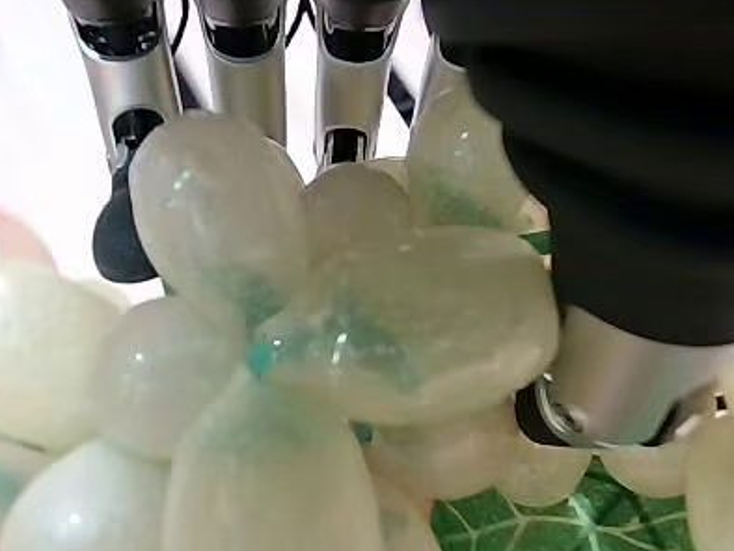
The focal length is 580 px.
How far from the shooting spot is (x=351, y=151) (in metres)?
0.16

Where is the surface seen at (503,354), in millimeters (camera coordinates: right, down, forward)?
(18, 11, 81)

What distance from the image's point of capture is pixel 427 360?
81 millimetres

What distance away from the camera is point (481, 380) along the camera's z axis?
8.2 centimetres

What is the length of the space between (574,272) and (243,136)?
49 millimetres

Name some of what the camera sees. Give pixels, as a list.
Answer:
- grapes (256, 369)

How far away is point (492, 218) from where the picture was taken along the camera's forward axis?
4.16 inches

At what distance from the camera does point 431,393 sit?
0.266ft

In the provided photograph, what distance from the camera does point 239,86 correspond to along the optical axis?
0.456 ft

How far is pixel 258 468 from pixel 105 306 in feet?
0.13

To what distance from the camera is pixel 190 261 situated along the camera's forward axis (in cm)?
8.3

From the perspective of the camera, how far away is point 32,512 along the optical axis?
8.1 cm

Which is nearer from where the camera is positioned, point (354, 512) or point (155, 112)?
point (354, 512)

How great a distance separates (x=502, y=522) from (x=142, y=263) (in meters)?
0.08

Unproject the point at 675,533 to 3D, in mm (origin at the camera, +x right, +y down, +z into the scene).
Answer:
(54, 46, 109)

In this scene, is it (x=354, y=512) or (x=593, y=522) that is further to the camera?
(x=593, y=522)

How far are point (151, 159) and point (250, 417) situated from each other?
0.133ft

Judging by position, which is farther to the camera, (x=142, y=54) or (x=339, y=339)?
(x=142, y=54)
